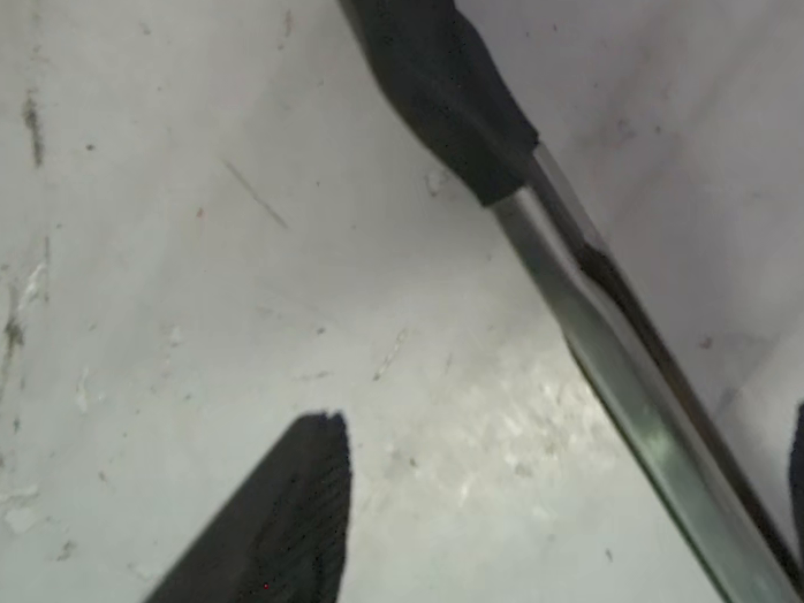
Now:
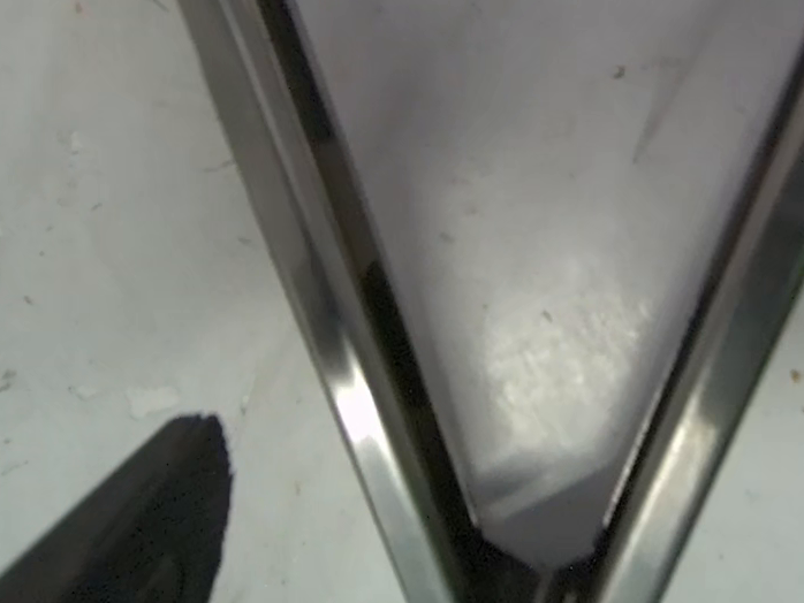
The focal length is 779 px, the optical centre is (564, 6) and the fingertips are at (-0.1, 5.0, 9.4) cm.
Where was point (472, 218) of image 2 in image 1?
[550, 457]
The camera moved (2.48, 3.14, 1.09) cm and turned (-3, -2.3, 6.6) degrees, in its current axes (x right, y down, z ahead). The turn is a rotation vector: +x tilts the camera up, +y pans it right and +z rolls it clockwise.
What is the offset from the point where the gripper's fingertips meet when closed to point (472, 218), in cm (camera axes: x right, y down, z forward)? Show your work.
Same point in image 1: (550, 457)
Lens distortion: small, but non-square pixels can throw off triangulation
Depth by eye ≈ 12.1 cm
Right of the camera ≈ -1.4 cm
Down from the camera ≈ 3.1 cm
Offset = (right, down, depth) − fingertips = (-1.4, 3.1, 12.1) − (-0.1, 5.0, 9.4) = (-1.3, -1.9, 2.7) cm
Between the fingers? no
